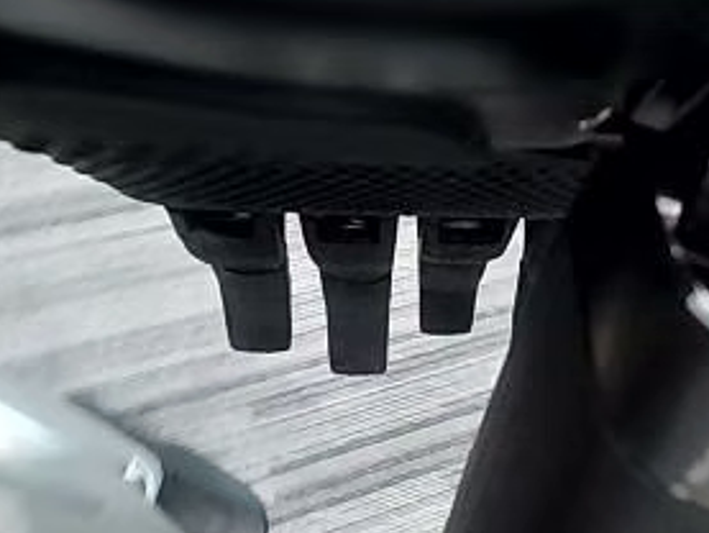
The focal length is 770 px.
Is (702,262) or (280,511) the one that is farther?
(280,511)

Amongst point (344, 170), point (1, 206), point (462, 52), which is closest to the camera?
point (462, 52)

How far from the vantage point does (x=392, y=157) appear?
7.5cm

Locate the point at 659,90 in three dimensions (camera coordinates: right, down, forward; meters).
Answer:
(0.024, -0.014, 0.061)

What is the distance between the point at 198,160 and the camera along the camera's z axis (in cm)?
7.9

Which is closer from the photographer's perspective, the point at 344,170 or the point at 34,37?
the point at 34,37

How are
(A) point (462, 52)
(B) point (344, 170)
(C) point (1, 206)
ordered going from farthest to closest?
(C) point (1, 206), (B) point (344, 170), (A) point (462, 52)

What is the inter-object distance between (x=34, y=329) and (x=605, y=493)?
0.573 meters

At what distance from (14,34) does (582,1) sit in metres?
0.039

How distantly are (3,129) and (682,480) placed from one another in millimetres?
65

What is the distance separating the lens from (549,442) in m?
0.069

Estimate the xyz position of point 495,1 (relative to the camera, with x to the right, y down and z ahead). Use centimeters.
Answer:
(1.0, -1.8, 5.4)

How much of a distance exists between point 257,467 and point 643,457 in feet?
1.832

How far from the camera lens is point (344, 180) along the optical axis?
8.4cm

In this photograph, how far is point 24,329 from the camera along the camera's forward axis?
0.579m

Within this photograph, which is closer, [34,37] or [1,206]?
[34,37]

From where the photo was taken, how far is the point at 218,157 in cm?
7.7

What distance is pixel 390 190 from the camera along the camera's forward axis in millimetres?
86

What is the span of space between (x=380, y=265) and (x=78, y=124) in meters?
0.068

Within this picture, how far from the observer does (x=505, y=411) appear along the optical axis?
79 mm

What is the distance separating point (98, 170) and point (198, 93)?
0.025 meters

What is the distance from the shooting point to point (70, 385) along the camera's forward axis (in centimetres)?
57.9

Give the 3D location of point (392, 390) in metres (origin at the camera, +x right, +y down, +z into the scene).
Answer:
(0.031, 0.099, 0.612)
